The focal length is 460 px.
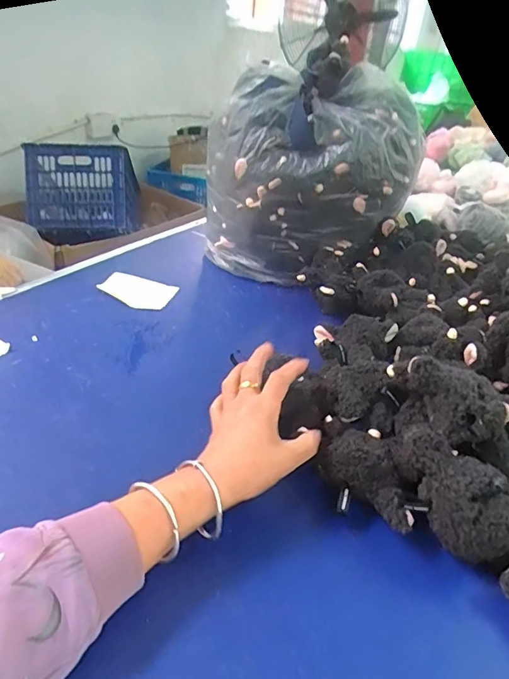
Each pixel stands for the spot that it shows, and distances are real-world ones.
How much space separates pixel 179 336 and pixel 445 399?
387 mm

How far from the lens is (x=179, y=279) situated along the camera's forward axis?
0.839 m

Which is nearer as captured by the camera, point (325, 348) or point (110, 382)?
point (110, 382)

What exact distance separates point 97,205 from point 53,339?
111.6 cm

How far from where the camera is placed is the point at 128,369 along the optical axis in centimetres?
60.2

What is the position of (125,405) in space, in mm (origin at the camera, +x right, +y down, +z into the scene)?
(-153, 79, 545)

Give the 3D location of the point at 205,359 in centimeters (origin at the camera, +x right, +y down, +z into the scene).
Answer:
(-6.8, 2.7, 63.4)

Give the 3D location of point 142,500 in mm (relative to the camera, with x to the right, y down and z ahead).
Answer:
(-89, 128, 366)

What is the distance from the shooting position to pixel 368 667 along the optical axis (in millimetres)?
336

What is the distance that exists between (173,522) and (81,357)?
321mm

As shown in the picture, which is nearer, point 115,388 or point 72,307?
point 115,388

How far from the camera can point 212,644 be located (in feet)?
1.110

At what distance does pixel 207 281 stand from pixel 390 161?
1.215 feet

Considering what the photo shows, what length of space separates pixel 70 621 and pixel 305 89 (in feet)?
2.529

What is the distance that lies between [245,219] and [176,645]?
63.5cm

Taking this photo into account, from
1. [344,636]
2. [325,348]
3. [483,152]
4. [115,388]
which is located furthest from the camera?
[483,152]

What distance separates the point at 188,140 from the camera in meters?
2.116

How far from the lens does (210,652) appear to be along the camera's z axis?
1.097 ft

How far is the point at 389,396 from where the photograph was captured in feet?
1.616

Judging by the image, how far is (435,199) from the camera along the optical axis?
1.219 meters

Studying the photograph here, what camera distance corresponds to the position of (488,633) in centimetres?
36.3

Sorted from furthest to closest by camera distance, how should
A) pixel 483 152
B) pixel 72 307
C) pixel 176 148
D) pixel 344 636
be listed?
pixel 176 148
pixel 483 152
pixel 72 307
pixel 344 636
